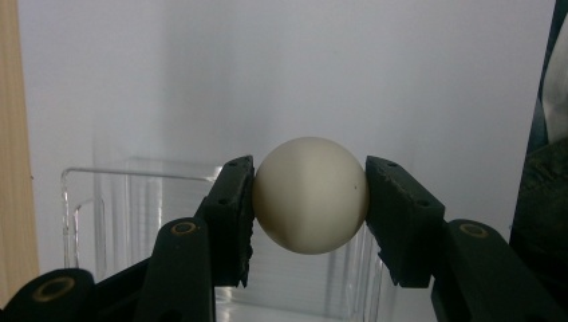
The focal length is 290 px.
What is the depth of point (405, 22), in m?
0.25
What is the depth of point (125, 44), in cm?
29.8
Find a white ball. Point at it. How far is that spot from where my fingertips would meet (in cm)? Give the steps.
Where the fingertips would meet: at (308, 180), depth ≈ 11.4 cm
White ball: at (310, 191), depth ≈ 7.8 cm
Ahead = object depth - fingertip depth = 7.8 - 11.4 = -3.6 cm
Right of the fingertips ≈ -0.3 cm
Down from the fingertips ≈ 0.1 cm
Total distance = sqrt(ahead^2 + right^2 + down^2) = sqrt((-3.6)^2 + (-0.3)^2 + 0.1^2) = 3.6 cm
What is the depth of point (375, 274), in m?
0.29
